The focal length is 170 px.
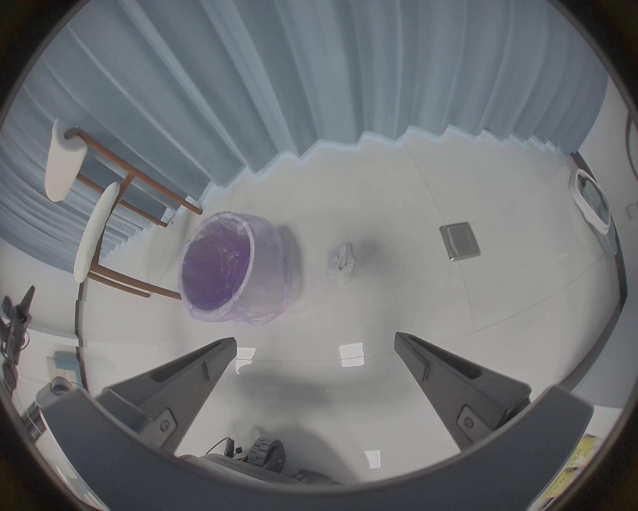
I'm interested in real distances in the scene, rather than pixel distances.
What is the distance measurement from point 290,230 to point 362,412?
0.609 metres

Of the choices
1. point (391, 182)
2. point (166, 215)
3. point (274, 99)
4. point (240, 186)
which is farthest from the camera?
point (166, 215)

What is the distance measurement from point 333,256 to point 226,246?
0.971ft

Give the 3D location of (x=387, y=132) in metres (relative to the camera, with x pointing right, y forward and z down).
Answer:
(0.275, 0.568, -0.489)

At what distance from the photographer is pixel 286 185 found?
26.00 inches

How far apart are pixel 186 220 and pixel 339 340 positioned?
0.942 metres

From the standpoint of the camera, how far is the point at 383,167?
0.578 meters

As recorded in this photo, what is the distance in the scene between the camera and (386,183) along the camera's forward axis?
21.94 inches

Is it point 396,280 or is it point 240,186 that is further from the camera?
point 240,186

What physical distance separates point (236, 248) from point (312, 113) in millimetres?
572

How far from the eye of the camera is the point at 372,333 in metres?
0.432

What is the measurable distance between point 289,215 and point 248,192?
263 mm

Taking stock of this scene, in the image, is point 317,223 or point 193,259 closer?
point 193,259

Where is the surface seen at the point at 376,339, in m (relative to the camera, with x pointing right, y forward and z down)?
(0.158, 0.424, 0.226)

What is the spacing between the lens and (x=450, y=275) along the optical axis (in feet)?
1.382

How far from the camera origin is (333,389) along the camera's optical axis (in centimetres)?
40.6

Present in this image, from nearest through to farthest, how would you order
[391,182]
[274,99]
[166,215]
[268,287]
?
[268,287] < [274,99] < [391,182] < [166,215]

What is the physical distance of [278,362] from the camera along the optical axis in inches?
18.27

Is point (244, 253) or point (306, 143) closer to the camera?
point (244, 253)

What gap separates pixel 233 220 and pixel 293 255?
245 millimetres

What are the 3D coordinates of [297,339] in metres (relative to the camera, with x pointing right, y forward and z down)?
(-0.060, 0.473, 0.247)

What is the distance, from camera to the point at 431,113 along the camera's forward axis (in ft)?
1.567

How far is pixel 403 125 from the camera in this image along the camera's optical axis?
0.533 metres
